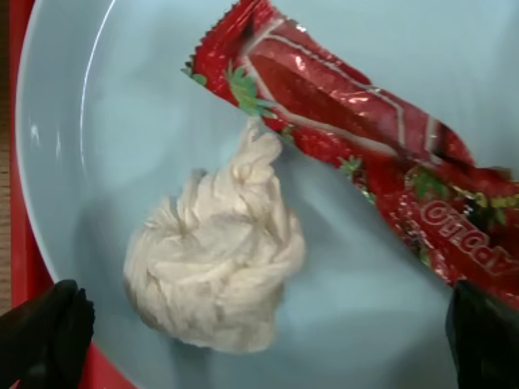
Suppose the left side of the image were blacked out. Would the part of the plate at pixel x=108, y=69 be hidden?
yes

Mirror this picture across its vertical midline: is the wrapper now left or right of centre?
left

